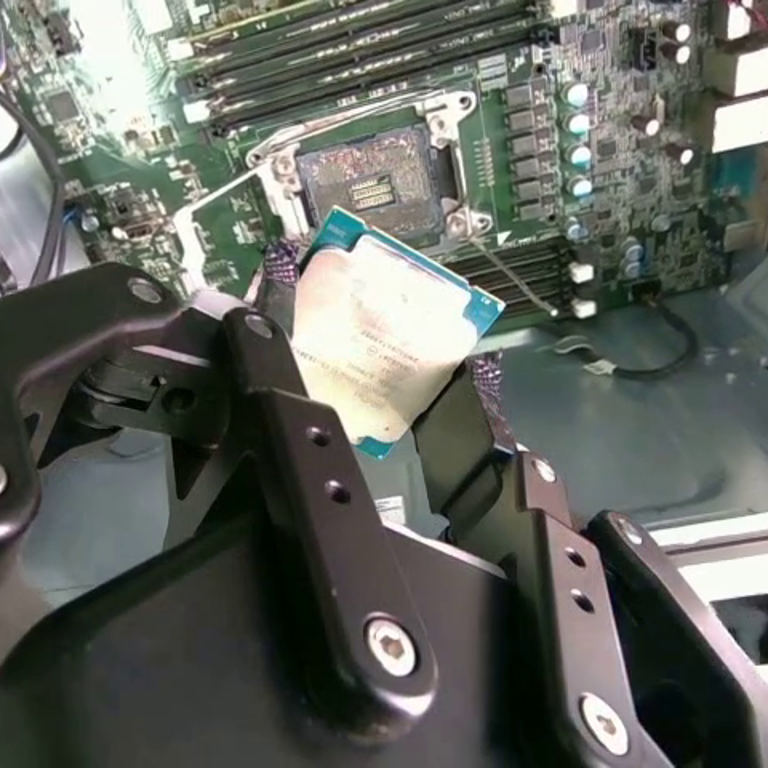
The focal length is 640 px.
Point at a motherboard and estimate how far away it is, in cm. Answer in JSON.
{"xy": [519, 136], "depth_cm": 27.3}
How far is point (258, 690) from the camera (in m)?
0.059
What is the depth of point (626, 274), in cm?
30.6
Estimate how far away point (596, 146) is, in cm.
27.8
